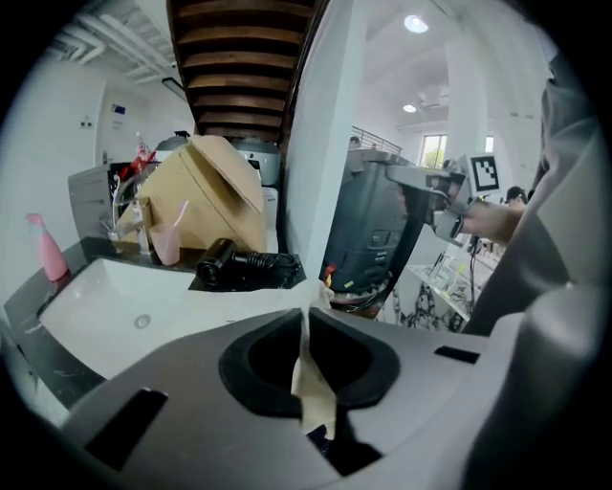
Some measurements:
Question: how much behind the spot at pixel column 224, row 227 is the spot at pixel column 409, row 318
I need it in centimeters. Format: JSON
Answer: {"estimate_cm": 17.1}

Question: How far away from the viewer does the spot at pixel column 372, row 293 sit in centimeters? Format: JSON
Answer: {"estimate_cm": 98.2}

Question: If I'm looking through this camera, how far away is the spot at pixel column 237, row 243 in centimeters? Format: JSON
Answer: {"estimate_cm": 43.3}

Question: What is the depth separation between the black hair dryer at pixel column 245, row 268 and the spot at pixel column 382, row 151, the farther of the two in centimeters? Format: JSON
Answer: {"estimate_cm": 26.7}

